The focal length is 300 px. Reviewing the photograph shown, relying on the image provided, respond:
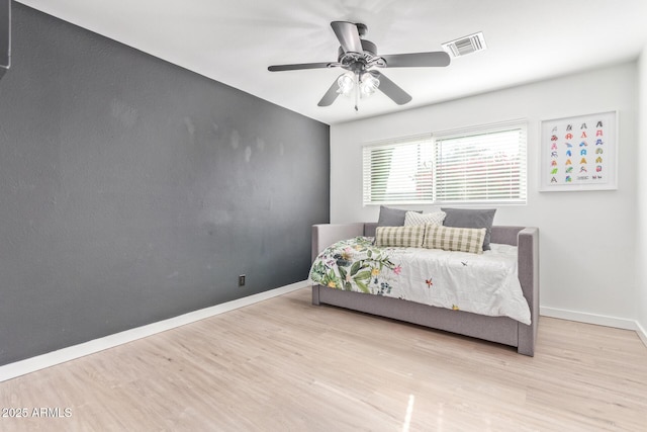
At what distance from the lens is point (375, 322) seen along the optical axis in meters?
2.59

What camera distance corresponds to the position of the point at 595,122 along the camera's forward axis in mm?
2566

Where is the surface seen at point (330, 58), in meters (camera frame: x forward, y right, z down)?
(2.46, 0.05, -1.30)

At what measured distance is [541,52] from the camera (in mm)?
2295

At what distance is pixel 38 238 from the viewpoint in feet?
6.15

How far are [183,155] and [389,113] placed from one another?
98.0 inches

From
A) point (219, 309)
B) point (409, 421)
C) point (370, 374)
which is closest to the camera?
point (409, 421)

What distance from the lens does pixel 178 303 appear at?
8.53 feet

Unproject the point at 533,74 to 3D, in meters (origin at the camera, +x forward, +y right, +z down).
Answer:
(2.67, 1.88, -1.27)

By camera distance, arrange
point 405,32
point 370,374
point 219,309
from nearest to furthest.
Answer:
1. point 370,374
2. point 405,32
3. point 219,309

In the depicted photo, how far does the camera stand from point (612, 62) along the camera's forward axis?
8.03ft

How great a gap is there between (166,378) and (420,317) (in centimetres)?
183

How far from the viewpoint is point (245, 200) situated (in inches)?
125

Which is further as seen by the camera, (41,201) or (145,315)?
(145,315)

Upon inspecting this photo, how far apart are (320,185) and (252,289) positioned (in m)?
1.72

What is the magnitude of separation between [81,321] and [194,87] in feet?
6.77

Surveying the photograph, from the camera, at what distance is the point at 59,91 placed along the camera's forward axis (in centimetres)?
195

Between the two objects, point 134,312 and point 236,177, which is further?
point 236,177

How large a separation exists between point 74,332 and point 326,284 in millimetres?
1916

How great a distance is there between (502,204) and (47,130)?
379cm

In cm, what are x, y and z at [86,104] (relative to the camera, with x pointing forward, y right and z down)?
(206, -164, -77)

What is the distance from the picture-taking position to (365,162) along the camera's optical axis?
4027mm

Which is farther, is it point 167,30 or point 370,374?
point 167,30
